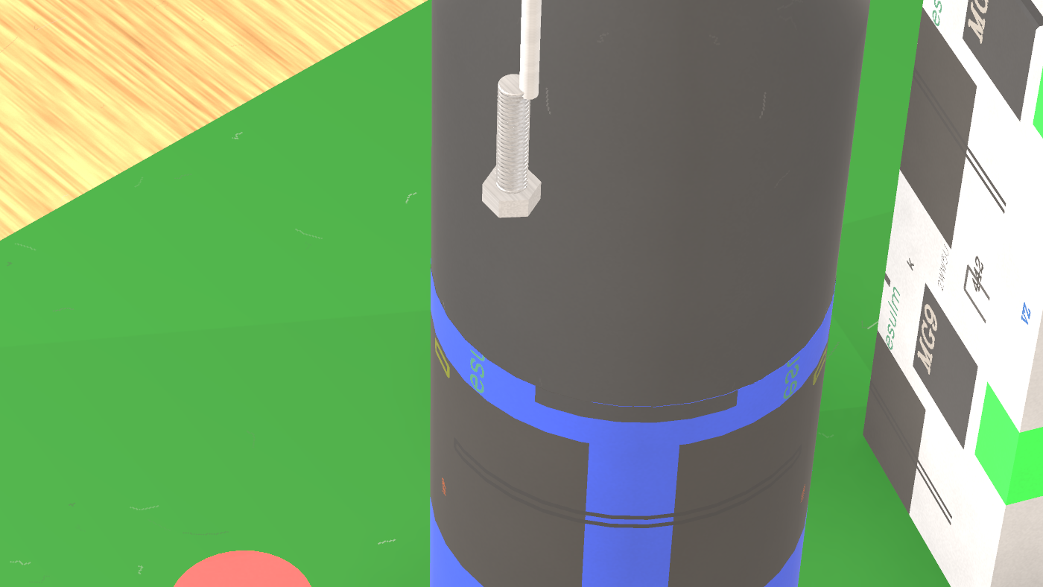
### How much distance separates the camera from the surface at (35, 185) (cm)?
223.8 centimeters

### Camera-to-bolt located at (511, 169) range (cm)?
39.0 centimeters

### Work out how far the bolt located at (511, 169) is from the surface at (588, 542). (in cm)
31.9 centimeters

### How much deeper does the surface at (980, 583) sit in the image than the surface at (684, 344) (cm)?
16.1 centimeters

### From this vantage point, how far off is the surface at (588, 542) (cm)?
70.1 centimeters

### need distance the surface at (684, 344) to the surface at (422, 211)
(in cm)
28.9 centimeters

### What distance is the surface at (261, 27) from the camera at (cm)?
236.5 centimeters

